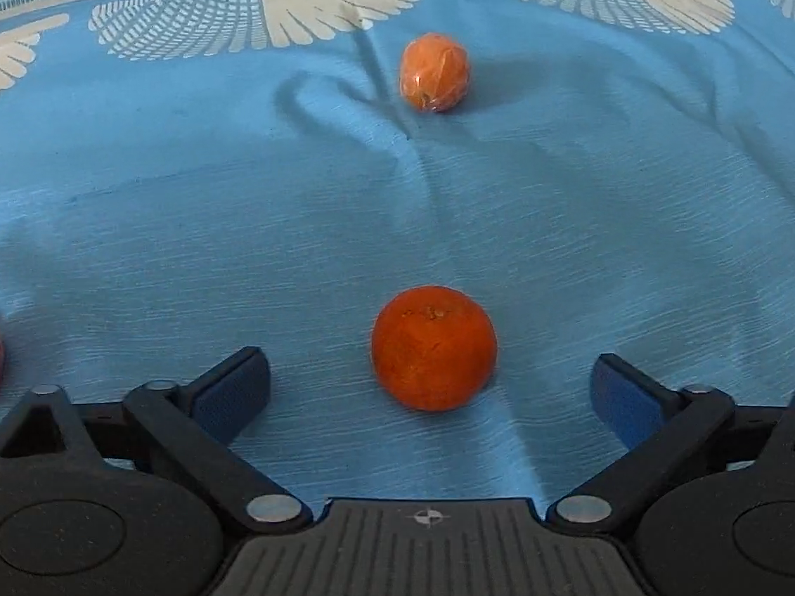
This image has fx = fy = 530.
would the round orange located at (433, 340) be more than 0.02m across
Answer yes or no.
Yes
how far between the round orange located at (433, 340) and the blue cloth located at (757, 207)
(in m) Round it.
They're about 0.17m apart.
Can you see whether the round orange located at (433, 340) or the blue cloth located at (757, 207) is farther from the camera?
The blue cloth, it's more distant.
